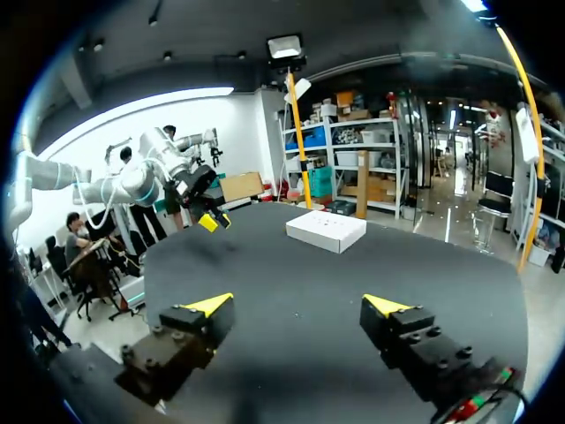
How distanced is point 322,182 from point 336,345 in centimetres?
284.3

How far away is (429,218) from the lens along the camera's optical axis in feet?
7.39

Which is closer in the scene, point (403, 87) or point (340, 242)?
point (340, 242)

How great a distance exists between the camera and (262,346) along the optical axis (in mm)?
241

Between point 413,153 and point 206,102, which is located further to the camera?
point 206,102

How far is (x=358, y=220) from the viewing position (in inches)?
21.25

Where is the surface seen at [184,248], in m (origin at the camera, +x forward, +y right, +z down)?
(0.606, -0.416, 0.084)

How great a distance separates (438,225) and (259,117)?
3.80m

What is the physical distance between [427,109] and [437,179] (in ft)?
8.11

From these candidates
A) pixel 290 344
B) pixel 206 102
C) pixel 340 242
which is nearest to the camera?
pixel 290 344

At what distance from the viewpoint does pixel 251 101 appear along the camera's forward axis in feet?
10.54

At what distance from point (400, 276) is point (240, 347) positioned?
339 mm

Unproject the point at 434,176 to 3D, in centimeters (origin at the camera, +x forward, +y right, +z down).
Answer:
(461.2, 453.7, -162.8)

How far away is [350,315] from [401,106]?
2.82 metres

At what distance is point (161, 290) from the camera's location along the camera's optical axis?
0.38 meters

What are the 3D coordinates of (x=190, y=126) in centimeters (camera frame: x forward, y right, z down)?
(256.2, -187.3, -177.3)

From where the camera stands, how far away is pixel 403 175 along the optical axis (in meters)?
2.29

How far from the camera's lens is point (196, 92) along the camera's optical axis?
2.21 m

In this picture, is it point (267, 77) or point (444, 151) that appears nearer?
point (267, 77)

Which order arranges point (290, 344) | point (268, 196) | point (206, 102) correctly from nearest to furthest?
1. point (290, 344)
2. point (206, 102)
3. point (268, 196)

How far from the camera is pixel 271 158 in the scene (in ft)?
12.04

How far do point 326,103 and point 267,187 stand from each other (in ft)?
6.76

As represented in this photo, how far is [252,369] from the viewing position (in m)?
0.20
